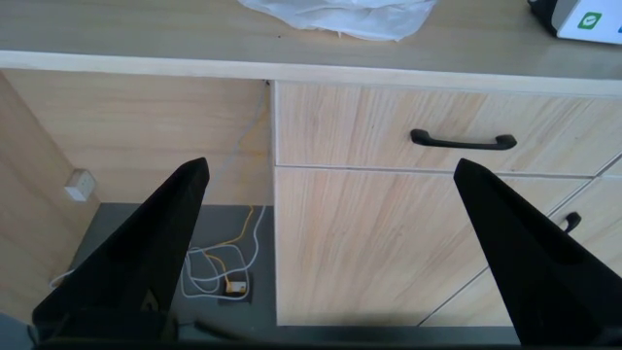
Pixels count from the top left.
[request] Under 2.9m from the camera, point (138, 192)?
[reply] Yes
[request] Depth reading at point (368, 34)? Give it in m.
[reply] About 0.327m
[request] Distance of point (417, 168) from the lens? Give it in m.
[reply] About 0.416m
